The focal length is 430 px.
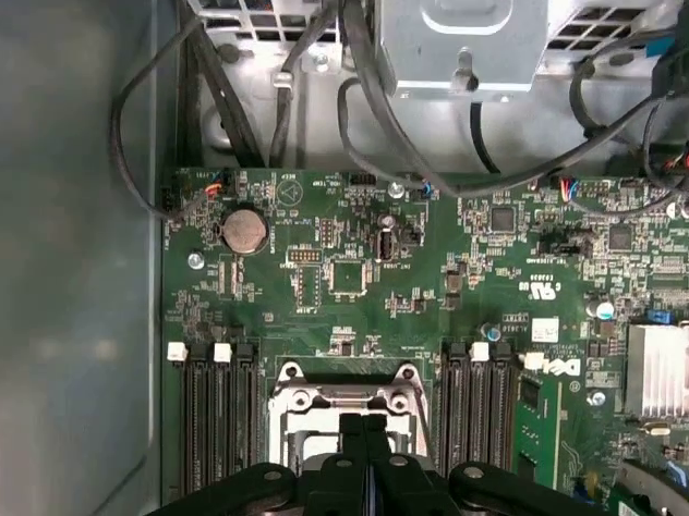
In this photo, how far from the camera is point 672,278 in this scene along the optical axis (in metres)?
0.21

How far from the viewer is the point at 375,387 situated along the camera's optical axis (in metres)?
0.20

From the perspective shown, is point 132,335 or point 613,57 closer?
point 132,335

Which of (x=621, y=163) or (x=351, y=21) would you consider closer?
(x=351, y=21)

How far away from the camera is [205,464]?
20.4cm

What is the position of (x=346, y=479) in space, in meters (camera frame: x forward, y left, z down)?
(0.100, 0.000, 0.052)

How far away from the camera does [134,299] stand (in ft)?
0.60

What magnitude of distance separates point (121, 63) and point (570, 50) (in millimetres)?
204

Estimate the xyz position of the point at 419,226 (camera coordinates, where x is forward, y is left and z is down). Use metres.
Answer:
(0.207, -0.036, -0.015)

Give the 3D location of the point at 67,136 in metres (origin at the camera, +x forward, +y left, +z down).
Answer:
(0.134, 0.087, -0.038)

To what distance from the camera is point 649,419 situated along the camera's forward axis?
21.0cm

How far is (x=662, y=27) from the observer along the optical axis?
7.37 inches

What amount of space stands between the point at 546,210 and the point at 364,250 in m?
0.09

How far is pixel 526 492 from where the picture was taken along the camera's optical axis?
3.85 inches

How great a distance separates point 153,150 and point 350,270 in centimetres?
10.6

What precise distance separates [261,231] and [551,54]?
168 millimetres

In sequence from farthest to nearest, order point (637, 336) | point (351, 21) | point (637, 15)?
point (637, 336), point (637, 15), point (351, 21)

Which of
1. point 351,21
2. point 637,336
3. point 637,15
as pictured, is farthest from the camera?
point 637,336

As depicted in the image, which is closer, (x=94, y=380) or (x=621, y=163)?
(x=94, y=380)

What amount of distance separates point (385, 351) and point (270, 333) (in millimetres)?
55

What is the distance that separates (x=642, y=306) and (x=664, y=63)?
11.1cm

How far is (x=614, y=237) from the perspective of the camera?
0.21 m

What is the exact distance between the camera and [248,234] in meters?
0.20
